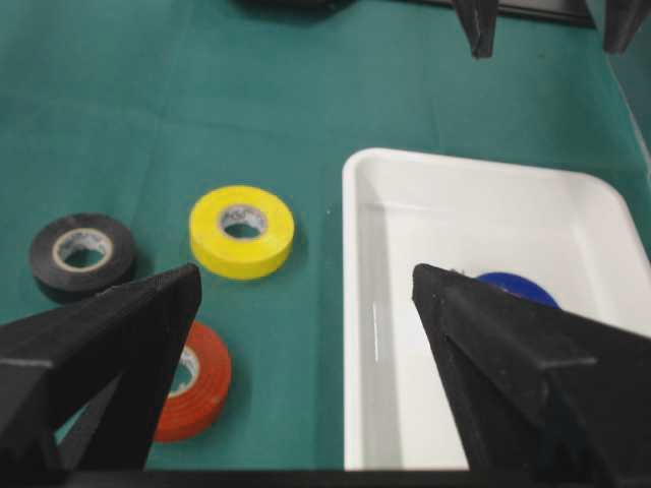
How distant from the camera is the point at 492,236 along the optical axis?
511 millimetres

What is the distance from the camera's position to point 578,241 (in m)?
0.52

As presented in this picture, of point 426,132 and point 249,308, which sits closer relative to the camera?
point 249,308

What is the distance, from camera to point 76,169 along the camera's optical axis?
489 mm

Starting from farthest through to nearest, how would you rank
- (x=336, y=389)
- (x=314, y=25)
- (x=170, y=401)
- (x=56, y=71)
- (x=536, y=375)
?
1. (x=314, y=25)
2. (x=56, y=71)
3. (x=336, y=389)
4. (x=170, y=401)
5. (x=536, y=375)

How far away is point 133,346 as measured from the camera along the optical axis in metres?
0.11

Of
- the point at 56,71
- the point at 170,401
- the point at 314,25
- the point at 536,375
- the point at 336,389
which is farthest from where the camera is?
the point at 314,25

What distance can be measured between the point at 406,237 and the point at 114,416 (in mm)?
389

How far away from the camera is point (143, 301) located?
0.12 metres

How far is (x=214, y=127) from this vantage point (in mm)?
544

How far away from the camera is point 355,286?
40.4 cm

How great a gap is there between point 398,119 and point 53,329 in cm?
51.8

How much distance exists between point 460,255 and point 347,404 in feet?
0.59

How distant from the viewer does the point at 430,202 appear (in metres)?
0.51

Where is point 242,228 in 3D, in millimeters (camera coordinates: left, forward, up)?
(57, 475, 18)

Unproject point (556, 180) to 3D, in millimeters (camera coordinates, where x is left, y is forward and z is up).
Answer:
(-181, 507, 56)

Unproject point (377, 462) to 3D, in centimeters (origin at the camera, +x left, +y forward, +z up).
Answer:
(-3.2, 37.7, -11.9)

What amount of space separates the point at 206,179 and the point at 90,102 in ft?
0.42

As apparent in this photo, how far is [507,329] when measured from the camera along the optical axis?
10.1 cm

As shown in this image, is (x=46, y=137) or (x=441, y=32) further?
(x=441, y=32)

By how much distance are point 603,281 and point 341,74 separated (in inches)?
11.80

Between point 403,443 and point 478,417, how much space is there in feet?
0.91

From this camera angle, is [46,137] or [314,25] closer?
[46,137]
